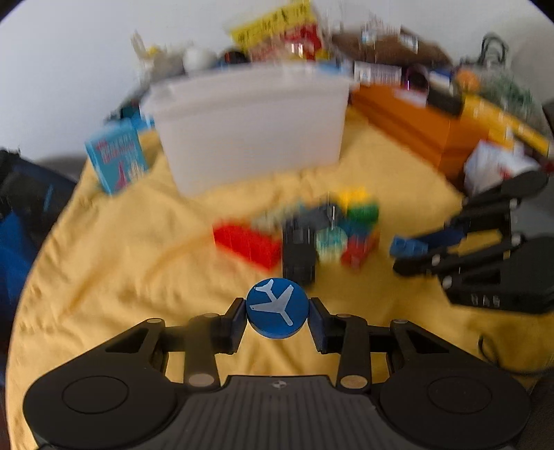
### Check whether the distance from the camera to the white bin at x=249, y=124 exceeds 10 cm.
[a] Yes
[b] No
[a]

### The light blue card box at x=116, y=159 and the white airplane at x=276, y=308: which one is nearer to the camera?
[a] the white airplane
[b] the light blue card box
[a]

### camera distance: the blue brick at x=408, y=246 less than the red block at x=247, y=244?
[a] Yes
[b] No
[a]

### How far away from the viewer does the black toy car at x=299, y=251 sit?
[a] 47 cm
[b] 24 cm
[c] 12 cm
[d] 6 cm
[b]

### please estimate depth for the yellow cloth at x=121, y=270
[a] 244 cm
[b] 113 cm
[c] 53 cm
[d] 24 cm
[d]

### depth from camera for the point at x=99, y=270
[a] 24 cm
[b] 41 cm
[a]

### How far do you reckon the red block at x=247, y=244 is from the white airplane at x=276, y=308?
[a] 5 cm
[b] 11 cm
[b]

